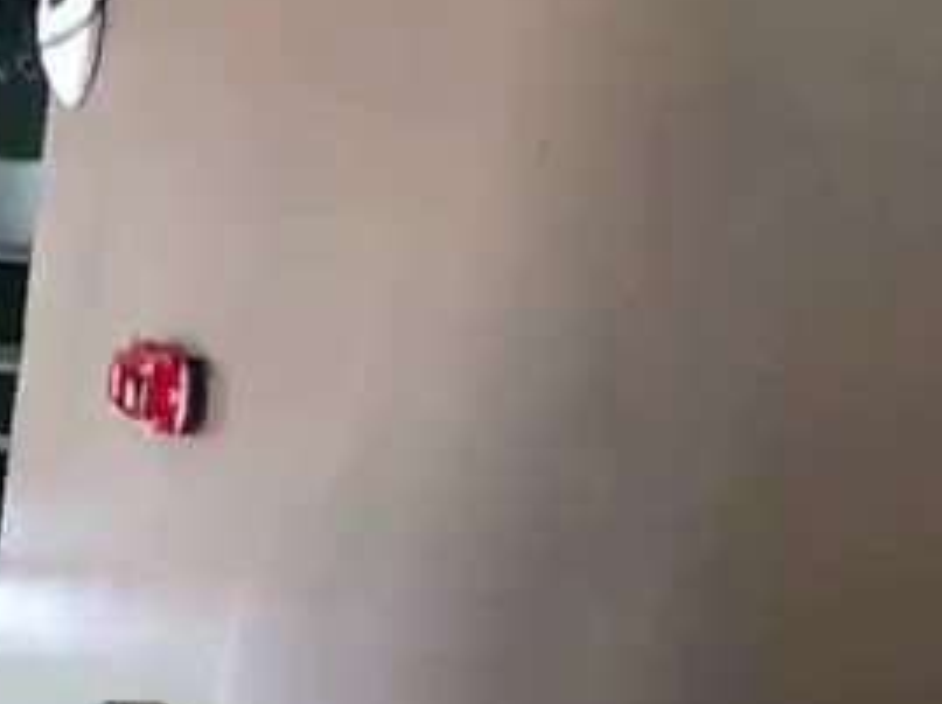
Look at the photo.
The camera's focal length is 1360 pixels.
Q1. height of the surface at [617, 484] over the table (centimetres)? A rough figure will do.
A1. Roughly 0 cm

